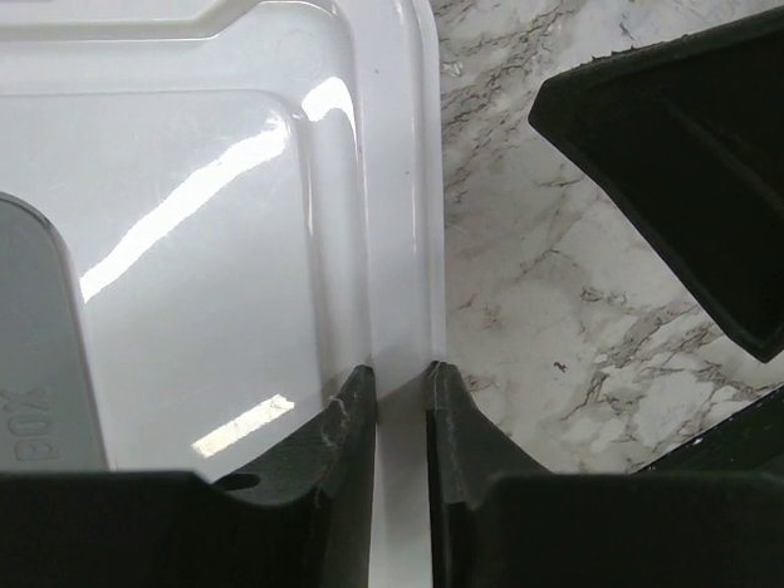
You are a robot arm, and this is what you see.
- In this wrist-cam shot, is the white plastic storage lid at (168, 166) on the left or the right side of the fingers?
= left
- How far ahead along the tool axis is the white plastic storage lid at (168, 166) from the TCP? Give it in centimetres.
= 2.8
